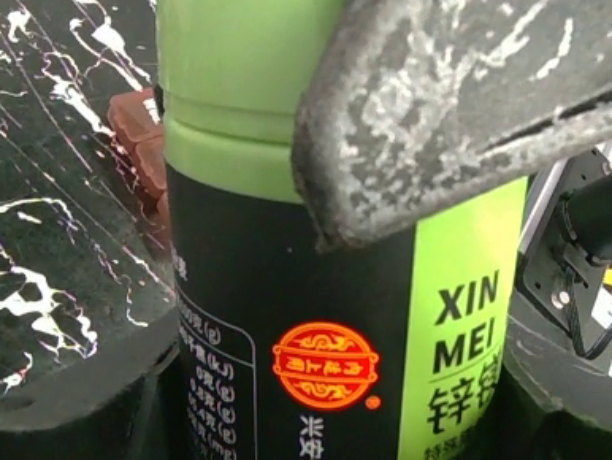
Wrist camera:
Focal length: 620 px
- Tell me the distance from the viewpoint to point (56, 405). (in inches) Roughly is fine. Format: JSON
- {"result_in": 3}
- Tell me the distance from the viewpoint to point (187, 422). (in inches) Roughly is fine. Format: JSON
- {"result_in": 4}
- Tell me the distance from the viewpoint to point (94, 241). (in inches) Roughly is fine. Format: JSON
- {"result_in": 13}
